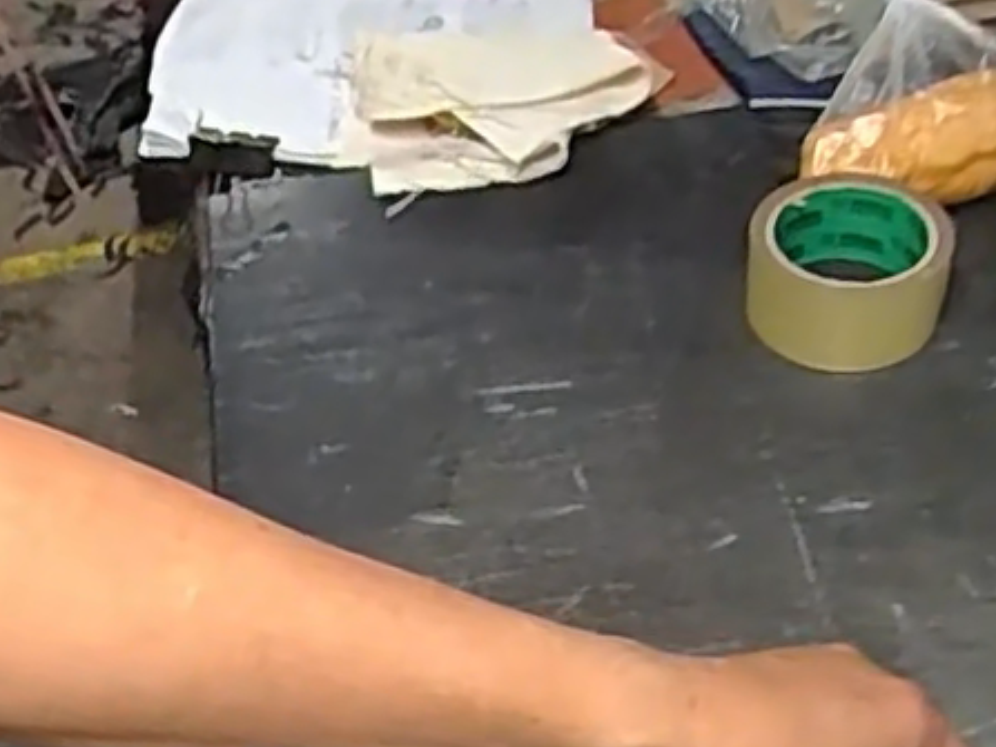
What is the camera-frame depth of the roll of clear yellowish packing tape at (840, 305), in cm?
62.1
